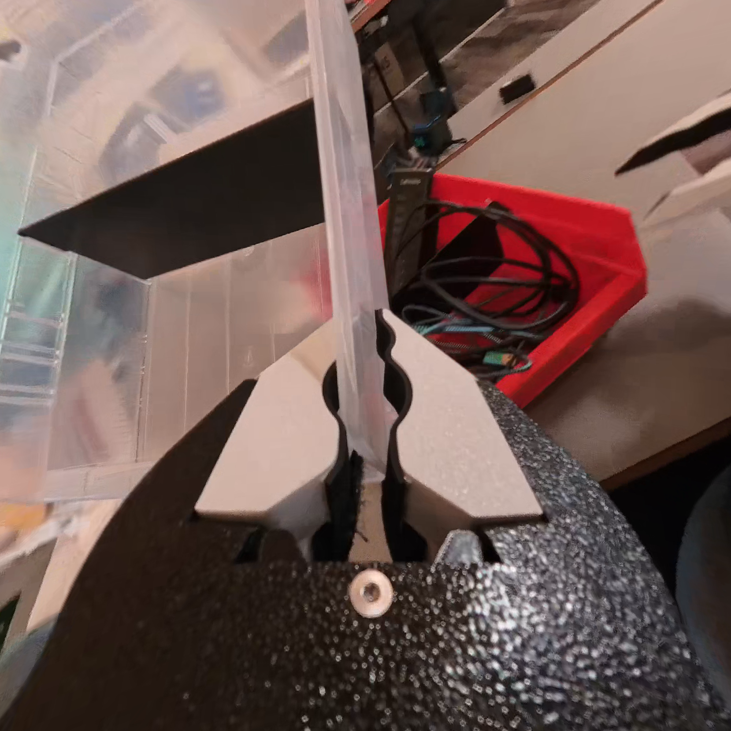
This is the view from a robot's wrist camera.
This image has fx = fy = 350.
* **nearest to cam (the point at (65, 406)|the point at (590, 146)):** the point at (65, 406)
* **sensor-to-point at (192, 192) distance:** 0.18 m
* **the point at (176, 417) range from camera:** 0.23 m
* **the point at (623, 148) distance from the point at (332, 476):** 0.55 m
* **farther object (the point at (116, 110) | the point at (623, 148)):** the point at (623, 148)
* **viewer distance to the point at (332, 476):** 0.07 m
* **d(the point at (116, 110), the point at (65, 406)):** 0.21 m
